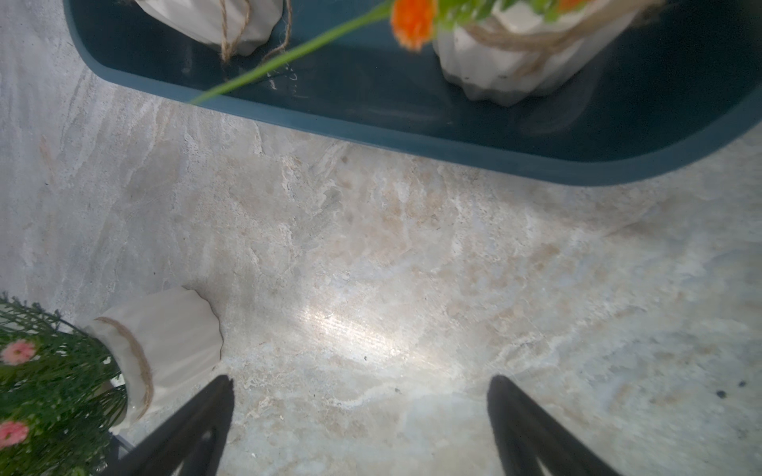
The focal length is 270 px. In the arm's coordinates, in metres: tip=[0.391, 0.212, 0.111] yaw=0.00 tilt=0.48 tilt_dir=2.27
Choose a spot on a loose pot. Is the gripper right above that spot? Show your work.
Loose pot: pixel (173, 329)
Going straight down, the gripper lands at: (414, 299)
Gap right in the image ≈ -0.195 m
Gap up in the image ≈ -0.035 m
Image right, in the arm's axes = (cos(yaw), sin(yaw)) = (cos(0.00), sin(0.00)) = (1.000, 0.000)
Image up, in the arm's axes = (-sin(yaw), cos(yaw)) = (0.000, 1.000)
Move = gap right × image right + gap up × image up = -0.195 × (1.000, 0.000) + (-0.035) × (0.000, 1.000) = (-0.195, -0.035) m
New position = tip + move = (0.391, 0.212) + (-0.195, -0.035) = (0.196, 0.177) m
Distance to move = √((-0.195)² + (-0.035)²) = 0.198 m
Lined up (within 0.02 m)? 0.198 ≥ 0.02, so no
